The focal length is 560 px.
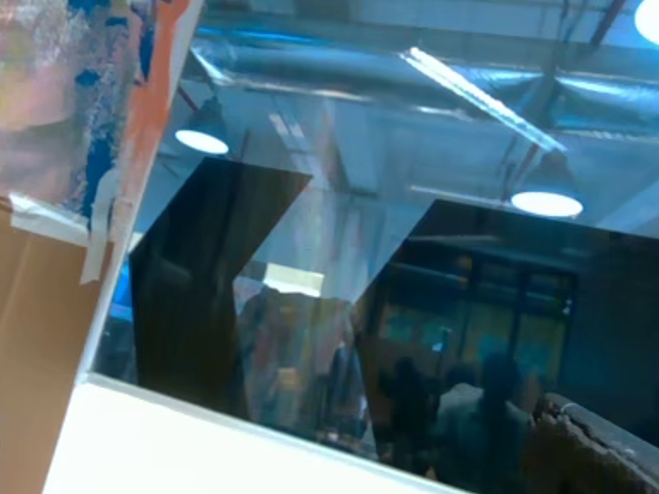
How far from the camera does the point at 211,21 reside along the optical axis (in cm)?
101.2

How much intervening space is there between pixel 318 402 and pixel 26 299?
0.46 metres

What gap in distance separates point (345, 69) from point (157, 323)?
550mm

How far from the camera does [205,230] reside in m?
0.96

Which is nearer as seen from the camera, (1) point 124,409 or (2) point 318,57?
(1) point 124,409

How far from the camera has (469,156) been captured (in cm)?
93.2

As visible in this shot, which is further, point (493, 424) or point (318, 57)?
point (318, 57)

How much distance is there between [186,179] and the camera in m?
0.98

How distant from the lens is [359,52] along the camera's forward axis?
0.97 meters

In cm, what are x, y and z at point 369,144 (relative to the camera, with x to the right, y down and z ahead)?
(6.5, -17.3, 95.3)

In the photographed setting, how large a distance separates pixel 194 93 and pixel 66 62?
311 millimetres

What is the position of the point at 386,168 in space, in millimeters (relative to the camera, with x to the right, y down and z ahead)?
(93, -130, 944)

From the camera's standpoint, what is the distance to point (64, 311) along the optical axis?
817 mm

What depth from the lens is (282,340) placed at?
91.4cm

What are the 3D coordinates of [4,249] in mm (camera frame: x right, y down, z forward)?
(-417, 4, 667)

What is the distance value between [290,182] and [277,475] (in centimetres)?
47.1

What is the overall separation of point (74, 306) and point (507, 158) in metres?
0.73

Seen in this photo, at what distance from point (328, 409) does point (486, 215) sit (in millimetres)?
393

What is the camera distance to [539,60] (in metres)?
0.93

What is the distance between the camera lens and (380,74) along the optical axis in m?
0.96
